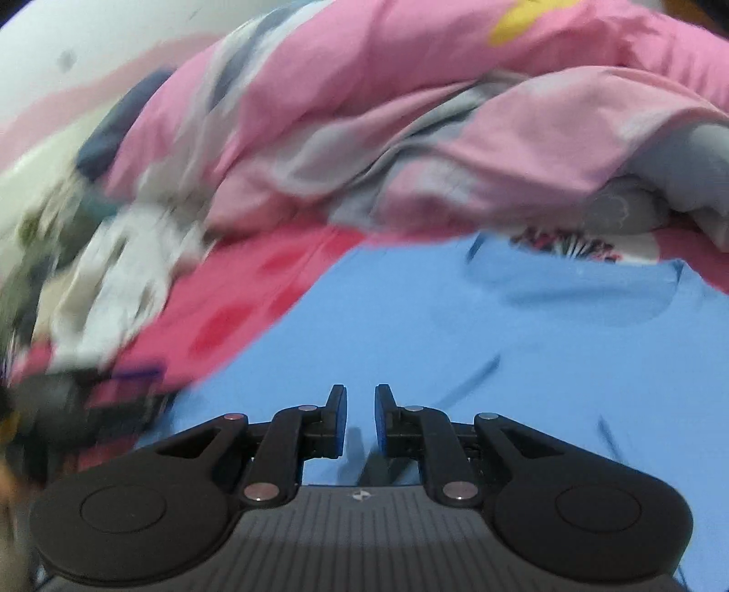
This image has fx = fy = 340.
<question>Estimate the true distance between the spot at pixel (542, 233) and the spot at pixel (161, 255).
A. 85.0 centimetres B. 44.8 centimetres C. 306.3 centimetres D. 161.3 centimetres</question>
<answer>B. 44.8 centimetres</answer>
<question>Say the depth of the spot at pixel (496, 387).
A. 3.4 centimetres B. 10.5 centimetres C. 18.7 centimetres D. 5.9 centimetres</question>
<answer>C. 18.7 centimetres</answer>
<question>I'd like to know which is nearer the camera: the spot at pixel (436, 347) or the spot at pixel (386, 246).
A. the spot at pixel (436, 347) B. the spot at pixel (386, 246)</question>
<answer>A. the spot at pixel (436, 347)</answer>
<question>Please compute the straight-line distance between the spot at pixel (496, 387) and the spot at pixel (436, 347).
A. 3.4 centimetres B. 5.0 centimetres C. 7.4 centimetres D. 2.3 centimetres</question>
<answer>B. 5.0 centimetres</answer>
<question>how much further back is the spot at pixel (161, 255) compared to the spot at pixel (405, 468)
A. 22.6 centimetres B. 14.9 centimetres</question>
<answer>A. 22.6 centimetres</answer>
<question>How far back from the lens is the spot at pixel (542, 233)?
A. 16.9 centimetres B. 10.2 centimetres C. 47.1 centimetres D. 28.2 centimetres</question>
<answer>D. 28.2 centimetres</answer>
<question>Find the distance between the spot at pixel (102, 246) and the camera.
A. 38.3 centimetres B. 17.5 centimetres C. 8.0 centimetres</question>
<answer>A. 38.3 centimetres</answer>
